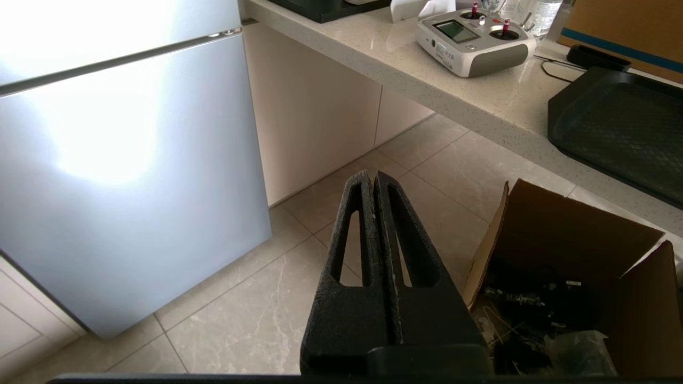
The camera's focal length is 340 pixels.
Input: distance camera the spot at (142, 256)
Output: 97.9 cm from the camera.
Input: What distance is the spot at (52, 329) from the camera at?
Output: That's 100.5 cm.
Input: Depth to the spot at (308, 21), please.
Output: 73.6 cm.
